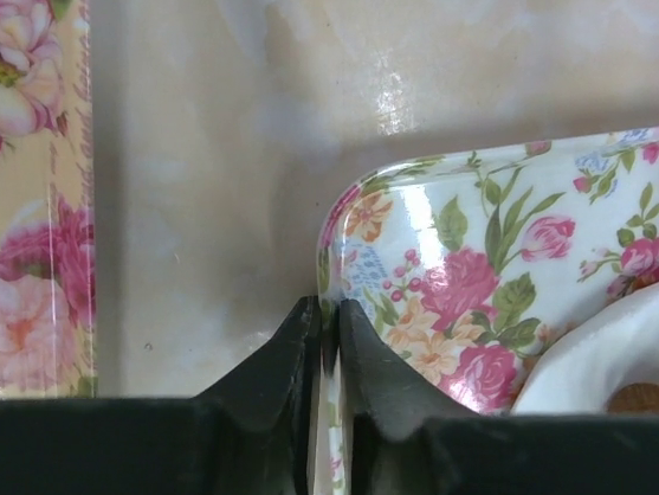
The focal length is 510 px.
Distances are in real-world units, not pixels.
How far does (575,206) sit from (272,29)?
0.107 metres

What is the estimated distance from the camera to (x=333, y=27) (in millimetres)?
127

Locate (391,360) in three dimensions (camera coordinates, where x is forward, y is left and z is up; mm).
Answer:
(98, -12, -22)

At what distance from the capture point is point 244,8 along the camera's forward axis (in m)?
0.120

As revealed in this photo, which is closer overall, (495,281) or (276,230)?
(276,230)

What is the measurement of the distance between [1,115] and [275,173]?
6.3cm

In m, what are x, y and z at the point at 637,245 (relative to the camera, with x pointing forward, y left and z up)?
(0.175, -0.106, 0.001)

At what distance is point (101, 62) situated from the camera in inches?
4.53

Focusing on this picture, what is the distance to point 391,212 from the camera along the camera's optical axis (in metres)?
0.145

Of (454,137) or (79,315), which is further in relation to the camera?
(454,137)

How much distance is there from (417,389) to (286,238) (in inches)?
2.73

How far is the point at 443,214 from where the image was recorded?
15.0cm

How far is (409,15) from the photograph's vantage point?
131mm

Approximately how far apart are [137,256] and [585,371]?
154 mm

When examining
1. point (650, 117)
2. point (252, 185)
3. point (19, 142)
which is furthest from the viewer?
point (650, 117)

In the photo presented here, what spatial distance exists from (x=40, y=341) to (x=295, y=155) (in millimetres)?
81

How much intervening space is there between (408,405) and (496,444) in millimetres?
39

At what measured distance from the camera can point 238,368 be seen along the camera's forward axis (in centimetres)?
9.1

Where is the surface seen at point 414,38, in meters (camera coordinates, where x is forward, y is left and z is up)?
(0.133, -0.022, 0.055)

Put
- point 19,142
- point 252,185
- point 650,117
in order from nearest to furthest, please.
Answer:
point 19,142, point 252,185, point 650,117

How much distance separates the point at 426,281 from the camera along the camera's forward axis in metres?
0.156

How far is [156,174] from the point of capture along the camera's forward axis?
12.7cm

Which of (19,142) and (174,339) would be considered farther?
(174,339)
